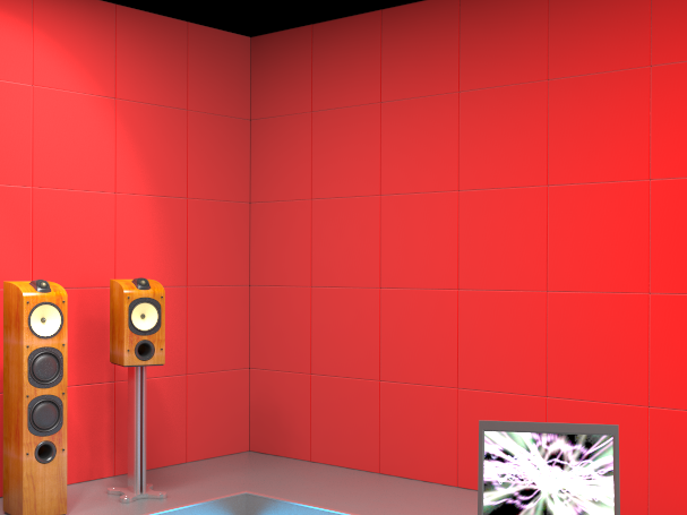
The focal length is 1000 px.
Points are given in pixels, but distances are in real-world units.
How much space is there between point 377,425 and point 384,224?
3.55 ft

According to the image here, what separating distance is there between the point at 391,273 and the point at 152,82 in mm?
1672

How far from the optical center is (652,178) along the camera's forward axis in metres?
4.44

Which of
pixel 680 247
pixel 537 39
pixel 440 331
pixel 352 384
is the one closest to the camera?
pixel 680 247

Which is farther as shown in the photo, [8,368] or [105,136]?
[105,136]

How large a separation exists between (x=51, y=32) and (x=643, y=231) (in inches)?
118

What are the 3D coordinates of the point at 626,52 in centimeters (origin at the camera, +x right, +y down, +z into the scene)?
(126, -91, 452)

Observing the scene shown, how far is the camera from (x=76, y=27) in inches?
201

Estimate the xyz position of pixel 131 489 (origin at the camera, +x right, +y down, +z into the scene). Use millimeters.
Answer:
(-1021, 1120, 4806)

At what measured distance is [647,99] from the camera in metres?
4.46

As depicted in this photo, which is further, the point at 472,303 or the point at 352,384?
the point at 352,384

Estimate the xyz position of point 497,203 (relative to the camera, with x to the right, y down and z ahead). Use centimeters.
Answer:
(75, -27, 494)

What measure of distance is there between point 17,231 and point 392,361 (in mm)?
2027

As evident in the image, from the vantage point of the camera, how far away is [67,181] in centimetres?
507

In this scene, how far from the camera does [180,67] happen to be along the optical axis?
5643 millimetres

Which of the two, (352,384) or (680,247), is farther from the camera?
(352,384)

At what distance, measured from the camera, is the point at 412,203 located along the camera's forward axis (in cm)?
528

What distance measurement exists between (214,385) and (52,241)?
1366mm

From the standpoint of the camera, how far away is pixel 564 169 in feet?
15.5

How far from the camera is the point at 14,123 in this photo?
484cm

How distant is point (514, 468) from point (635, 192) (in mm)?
2342

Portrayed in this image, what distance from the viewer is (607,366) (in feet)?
15.0

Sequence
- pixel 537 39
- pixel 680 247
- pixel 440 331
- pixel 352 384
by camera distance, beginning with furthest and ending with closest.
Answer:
pixel 352 384 → pixel 440 331 → pixel 537 39 → pixel 680 247
